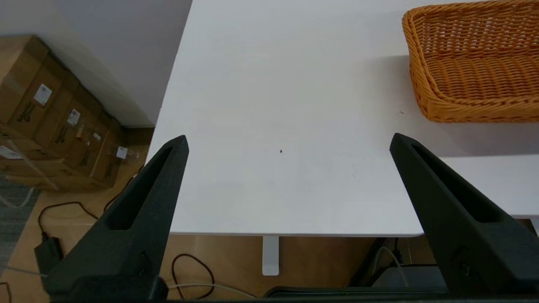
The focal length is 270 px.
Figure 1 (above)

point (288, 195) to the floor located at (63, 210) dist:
132.6 centimeters
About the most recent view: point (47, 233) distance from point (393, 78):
149.4 centimeters
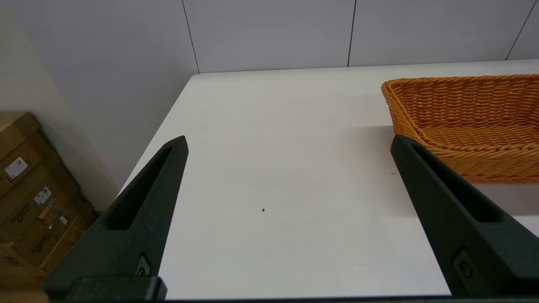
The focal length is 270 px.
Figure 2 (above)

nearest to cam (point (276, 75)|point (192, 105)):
point (192, 105)
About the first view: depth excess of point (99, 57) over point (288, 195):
50.4 centimeters
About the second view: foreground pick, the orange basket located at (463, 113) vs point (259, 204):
point (259, 204)
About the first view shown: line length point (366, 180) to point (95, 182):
121.7 centimeters
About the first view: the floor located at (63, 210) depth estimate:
124.2 centimeters
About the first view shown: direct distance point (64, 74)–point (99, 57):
20.3 centimeters
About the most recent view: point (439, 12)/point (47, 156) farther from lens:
point (47, 156)
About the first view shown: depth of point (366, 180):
38.3 centimeters
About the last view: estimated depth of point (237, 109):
57.5 centimeters
